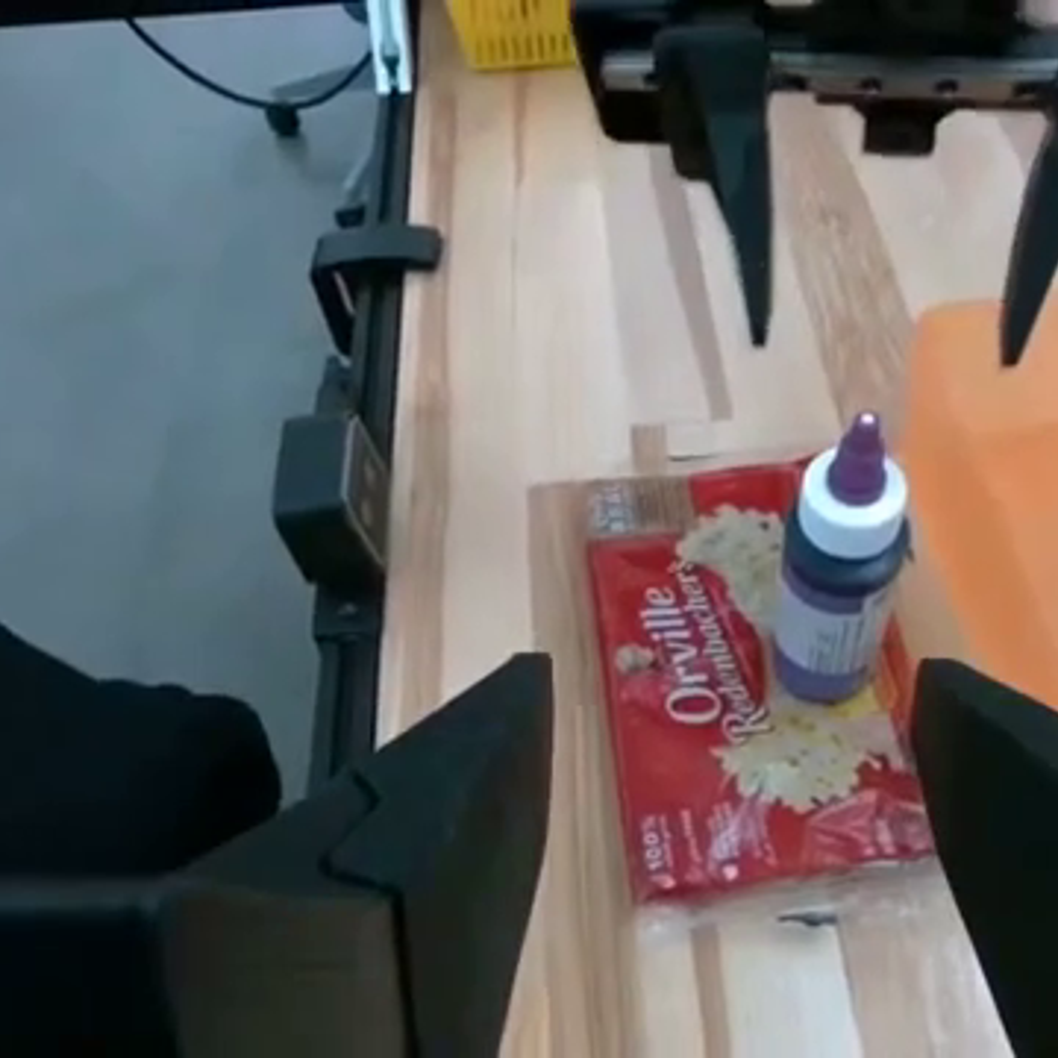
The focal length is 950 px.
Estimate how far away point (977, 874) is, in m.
0.09
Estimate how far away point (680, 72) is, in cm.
24.5
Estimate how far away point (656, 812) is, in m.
0.29
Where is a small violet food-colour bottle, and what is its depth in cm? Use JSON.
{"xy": [844, 530], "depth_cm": 23.9}
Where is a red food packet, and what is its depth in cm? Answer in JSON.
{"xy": [768, 777], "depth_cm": 29.8}
